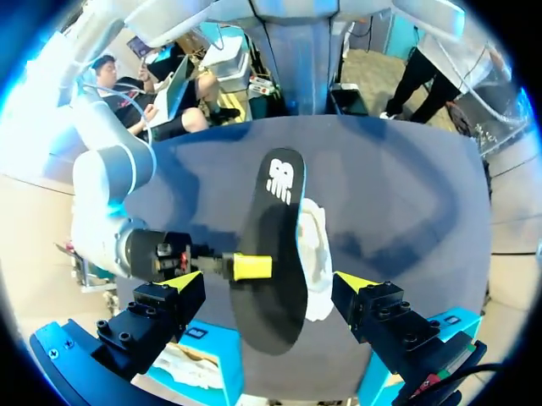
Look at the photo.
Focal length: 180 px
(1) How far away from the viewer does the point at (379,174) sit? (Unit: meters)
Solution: approx. 0.416 meters
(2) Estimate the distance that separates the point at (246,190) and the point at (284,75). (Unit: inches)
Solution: approx. 22.4 inches
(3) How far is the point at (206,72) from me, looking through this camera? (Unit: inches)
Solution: approx. 65.3 inches
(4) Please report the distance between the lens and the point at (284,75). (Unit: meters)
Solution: approx. 0.635 meters
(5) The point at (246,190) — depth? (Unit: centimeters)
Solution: approx. 48.7 centimeters
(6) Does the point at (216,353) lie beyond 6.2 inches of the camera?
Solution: yes
